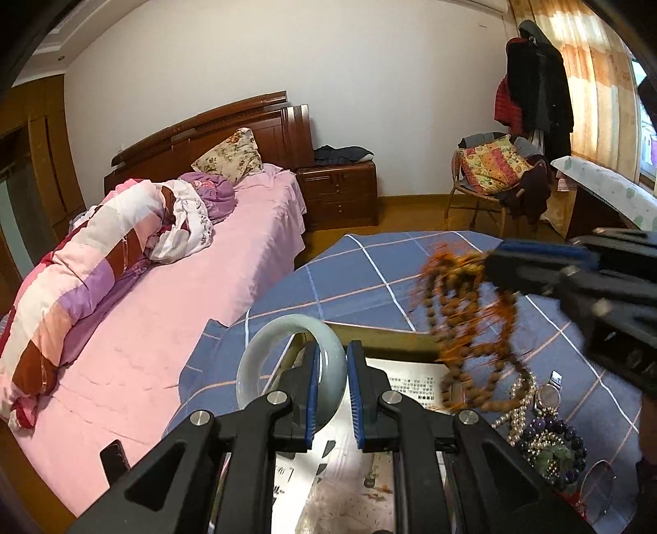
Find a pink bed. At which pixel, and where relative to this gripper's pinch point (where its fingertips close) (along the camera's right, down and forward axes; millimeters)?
(164, 311), offset (-443, 40, 433)

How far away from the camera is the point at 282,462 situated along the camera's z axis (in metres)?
0.161

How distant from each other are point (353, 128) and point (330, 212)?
0.747 meters

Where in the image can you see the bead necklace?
(464, 328)

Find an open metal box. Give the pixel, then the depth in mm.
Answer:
[393,338], 219 mm

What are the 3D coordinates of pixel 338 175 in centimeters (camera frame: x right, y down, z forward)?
(5.3, -71.9, 157.7)

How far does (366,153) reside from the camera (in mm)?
1653

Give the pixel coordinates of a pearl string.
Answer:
(519, 404)

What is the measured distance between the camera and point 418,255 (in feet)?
1.214

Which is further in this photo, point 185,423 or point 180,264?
point 180,264

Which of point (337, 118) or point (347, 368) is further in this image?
point (337, 118)

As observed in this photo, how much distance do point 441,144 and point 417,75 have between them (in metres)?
0.653

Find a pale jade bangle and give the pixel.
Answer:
[263,349]

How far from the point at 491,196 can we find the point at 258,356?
1.426 meters

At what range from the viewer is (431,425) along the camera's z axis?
2.63 inches

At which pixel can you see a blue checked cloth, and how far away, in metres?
[369, 270], 0.349 metres

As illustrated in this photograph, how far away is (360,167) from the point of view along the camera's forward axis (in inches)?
60.98

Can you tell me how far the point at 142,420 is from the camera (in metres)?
0.315

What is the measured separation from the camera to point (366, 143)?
70.89 inches

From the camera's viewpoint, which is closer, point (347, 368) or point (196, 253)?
point (347, 368)

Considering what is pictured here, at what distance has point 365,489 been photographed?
140 millimetres

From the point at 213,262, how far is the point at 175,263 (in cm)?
17.9

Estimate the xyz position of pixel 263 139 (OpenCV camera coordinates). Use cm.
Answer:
(-47.3, -101.6, 153.1)
